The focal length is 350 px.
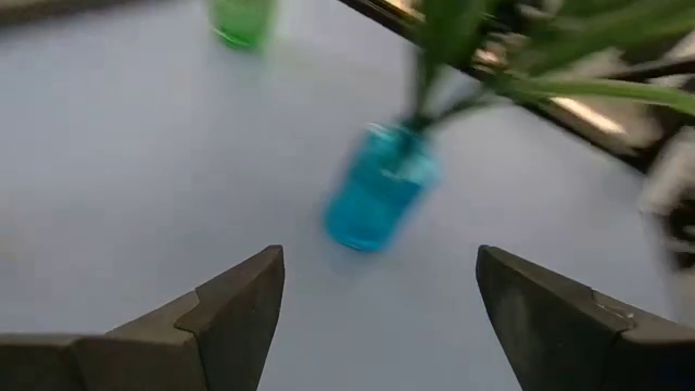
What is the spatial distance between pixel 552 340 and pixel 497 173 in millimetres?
395

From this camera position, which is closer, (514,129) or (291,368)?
(291,368)

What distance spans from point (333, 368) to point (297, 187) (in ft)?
0.49

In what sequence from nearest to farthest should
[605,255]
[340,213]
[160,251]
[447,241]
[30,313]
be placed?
[30,313]
[160,251]
[340,213]
[447,241]
[605,255]

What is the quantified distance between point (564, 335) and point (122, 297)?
228 mm

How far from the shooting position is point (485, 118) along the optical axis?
520 millimetres

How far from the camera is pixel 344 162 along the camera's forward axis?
0.35m

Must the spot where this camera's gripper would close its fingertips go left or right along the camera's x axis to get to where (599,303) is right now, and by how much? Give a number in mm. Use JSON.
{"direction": "right", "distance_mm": 39}

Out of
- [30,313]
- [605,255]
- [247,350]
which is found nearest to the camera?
[247,350]

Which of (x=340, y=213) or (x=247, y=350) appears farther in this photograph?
(x=340, y=213)

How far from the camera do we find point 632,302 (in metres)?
0.37

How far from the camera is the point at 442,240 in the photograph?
0.33 m

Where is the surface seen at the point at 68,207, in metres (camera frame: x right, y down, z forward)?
(-0.186, 0.006, 0.230)

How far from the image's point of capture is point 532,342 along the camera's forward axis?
8.0 centimetres

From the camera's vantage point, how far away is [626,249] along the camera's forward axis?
0.43 meters

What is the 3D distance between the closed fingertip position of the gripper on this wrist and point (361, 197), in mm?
154

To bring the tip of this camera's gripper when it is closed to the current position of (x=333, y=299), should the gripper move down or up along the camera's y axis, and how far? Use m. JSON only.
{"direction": "down", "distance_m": 0.053}

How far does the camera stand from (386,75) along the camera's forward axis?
0.50 metres

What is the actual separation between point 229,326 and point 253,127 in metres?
0.29

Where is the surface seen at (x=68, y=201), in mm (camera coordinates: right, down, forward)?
(-188, 2, 232)

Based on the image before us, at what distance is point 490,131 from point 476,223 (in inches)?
7.71

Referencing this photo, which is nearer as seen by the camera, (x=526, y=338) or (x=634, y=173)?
(x=526, y=338)

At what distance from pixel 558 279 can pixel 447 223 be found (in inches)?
10.66

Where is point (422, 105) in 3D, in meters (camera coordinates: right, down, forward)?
(0.044, -0.057, 0.216)

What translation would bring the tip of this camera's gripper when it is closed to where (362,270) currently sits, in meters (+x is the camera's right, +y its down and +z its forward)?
(-0.001, 0.038, 0.168)

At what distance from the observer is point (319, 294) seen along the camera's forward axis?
0.827 ft

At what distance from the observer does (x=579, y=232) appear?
41.5 centimetres
